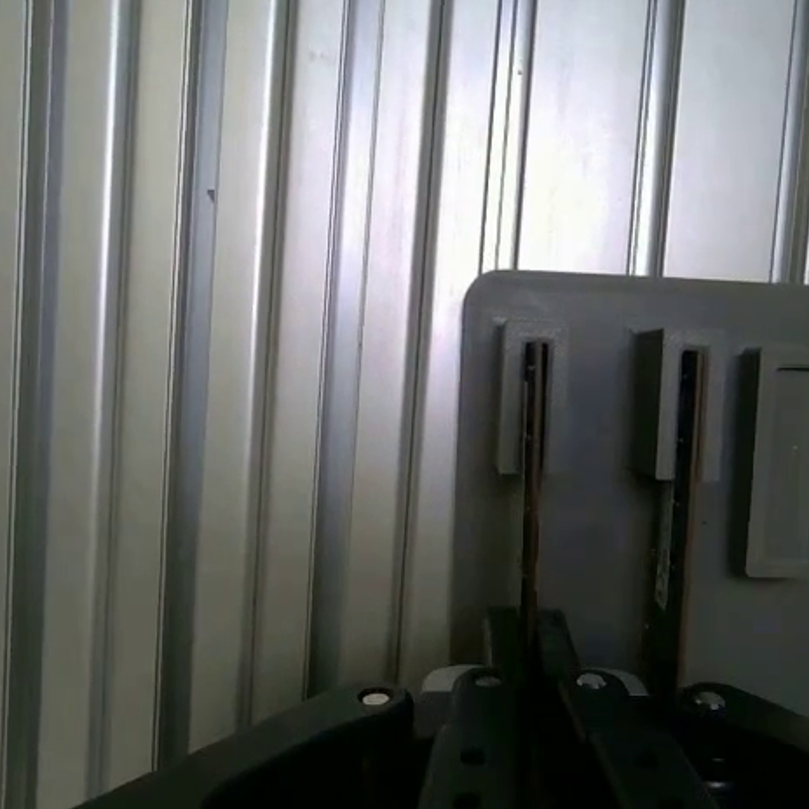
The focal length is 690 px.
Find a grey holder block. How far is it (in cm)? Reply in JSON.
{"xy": [781, 373], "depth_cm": 17.1}
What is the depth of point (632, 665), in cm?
17.9
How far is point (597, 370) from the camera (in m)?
0.174
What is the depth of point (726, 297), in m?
0.175
